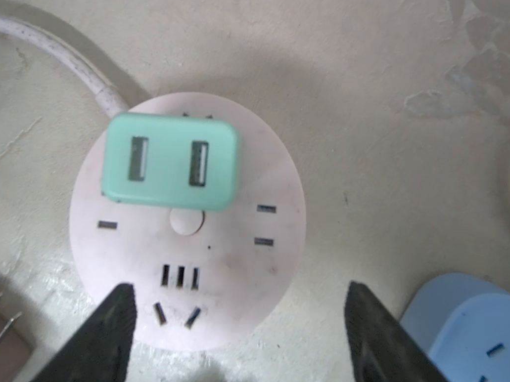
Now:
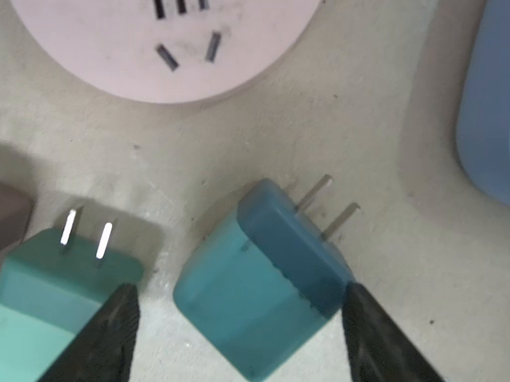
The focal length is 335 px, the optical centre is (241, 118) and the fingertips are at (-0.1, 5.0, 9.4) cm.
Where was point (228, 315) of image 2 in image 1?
out of view
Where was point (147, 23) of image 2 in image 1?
[153, 286]
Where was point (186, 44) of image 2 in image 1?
[175, 309]
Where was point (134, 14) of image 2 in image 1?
[147, 276]
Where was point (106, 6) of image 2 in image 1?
[130, 264]
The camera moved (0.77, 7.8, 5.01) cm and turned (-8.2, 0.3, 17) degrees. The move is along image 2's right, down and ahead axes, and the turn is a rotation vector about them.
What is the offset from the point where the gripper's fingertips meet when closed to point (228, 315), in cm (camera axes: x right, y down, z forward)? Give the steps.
In image 1: out of view, so can't triangulate
Estimated depth ~ 10.3 cm
Right of the camera ~ -0.4 cm
Down from the camera ~ 5.7 cm
Offset = (right, down, depth) - fingertips = (-0.4, 5.7, 10.3) - (-0.1, 5.0, 9.4) = (-0.3, 0.7, 0.9) cm
Would the fingertips close on that exact spot? yes
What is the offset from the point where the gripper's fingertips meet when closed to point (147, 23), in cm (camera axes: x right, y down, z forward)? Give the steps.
In image 1: (153, 286)
Lens distortion: small, but non-square pixels can throw off triangulation
Estimated depth ~ 9.6 cm
Right of the camera = (x - centre x) * depth / focal length = (147 - 241) * 9.6 / 335 = -2.7 cm
Down from the camera = (y - centre y) * depth / focal length = (23 - 118) * 9.6 / 335 = -2.7 cm
Offset = (right, down, depth) - fingertips = (-2.7, -2.7, 9.6) - (-0.1, 5.0, 9.4) = (-2.6, -7.7, 0.2) cm
Would the fingertips close on that exact spot? no
